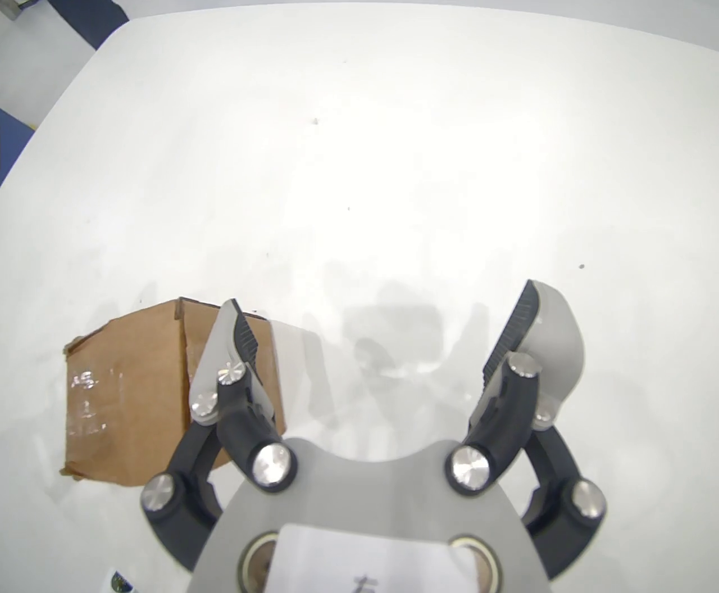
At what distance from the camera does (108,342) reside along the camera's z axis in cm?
12.5

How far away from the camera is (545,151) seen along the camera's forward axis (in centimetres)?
20.2

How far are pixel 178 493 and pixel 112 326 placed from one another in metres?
0.11

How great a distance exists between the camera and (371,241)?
0.21 metres

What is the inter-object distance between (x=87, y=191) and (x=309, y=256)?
1.053 feet

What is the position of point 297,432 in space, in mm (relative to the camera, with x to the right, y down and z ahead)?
(-46, 100, 180)

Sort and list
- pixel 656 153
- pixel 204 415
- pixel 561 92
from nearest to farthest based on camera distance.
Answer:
pixel 204 415 < pixel 656 153 < pixel 561 92

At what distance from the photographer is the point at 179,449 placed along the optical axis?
0.07m

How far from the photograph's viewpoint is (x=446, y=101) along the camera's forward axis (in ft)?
0.77

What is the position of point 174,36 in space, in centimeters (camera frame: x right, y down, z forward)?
(-28.5, -36.6, 36.7)

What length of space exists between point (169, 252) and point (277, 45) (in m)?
0.27

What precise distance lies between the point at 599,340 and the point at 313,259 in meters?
0.20

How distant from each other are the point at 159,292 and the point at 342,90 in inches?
10.15

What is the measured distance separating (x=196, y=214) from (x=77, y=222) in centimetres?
17.8

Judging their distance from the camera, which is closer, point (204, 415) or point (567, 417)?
point (204, 415)

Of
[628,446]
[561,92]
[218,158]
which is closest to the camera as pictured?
[628,446]

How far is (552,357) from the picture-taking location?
74mm

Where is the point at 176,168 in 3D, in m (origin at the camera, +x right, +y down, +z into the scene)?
(-0.203, -0.123, 0.278)

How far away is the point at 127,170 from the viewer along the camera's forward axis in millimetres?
296

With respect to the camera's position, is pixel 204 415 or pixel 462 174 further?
pixel 462 174

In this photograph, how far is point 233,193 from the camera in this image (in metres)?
0.25

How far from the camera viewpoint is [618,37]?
22.0cm

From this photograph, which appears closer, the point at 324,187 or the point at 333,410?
the point at 333,410
